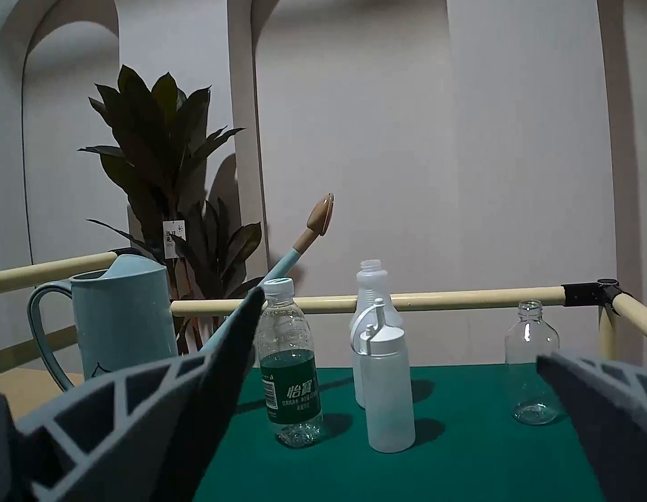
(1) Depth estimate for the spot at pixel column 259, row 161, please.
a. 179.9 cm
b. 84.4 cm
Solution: a
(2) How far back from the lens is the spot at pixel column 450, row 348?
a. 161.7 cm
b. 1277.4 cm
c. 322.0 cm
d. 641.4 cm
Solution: a
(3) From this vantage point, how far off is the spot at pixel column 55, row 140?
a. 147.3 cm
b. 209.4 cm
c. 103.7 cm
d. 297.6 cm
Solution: b
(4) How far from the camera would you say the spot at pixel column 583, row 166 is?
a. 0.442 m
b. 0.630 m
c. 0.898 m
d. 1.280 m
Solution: d
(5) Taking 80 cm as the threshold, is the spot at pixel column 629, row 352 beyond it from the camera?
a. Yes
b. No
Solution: a
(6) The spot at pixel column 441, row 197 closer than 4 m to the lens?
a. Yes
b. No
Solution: a
